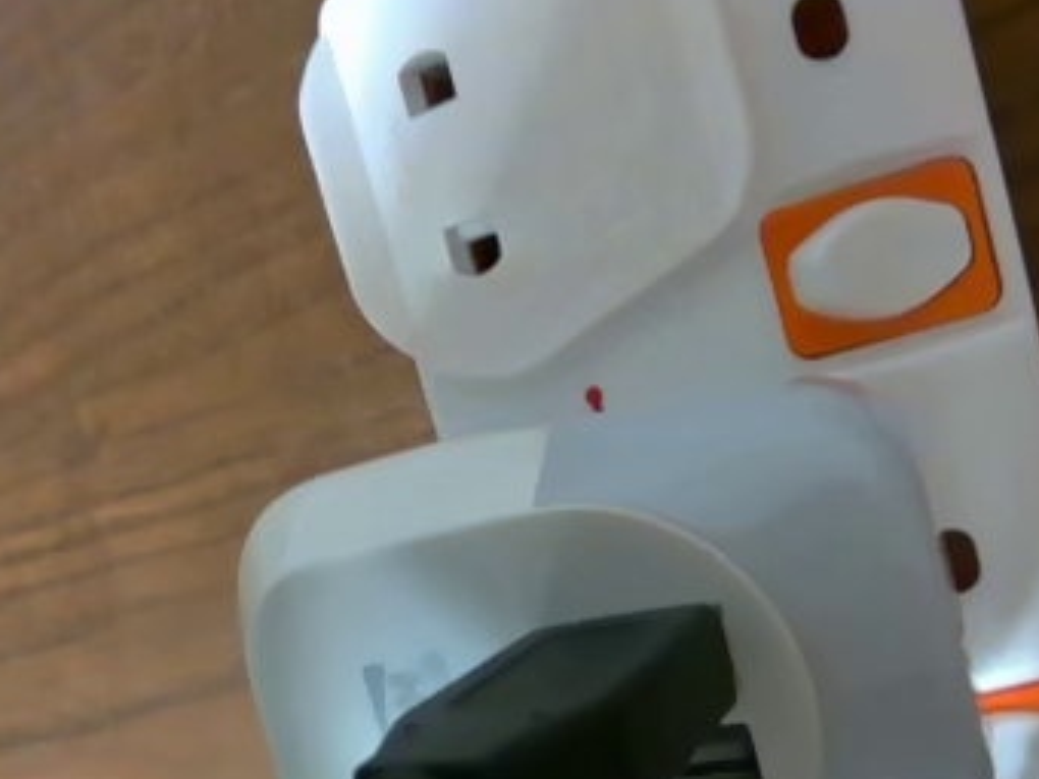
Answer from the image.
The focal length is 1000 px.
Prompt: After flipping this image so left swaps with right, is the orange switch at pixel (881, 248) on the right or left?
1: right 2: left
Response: 2: left

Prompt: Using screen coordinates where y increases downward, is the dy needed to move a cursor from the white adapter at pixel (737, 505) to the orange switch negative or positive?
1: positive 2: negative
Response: 2: negative

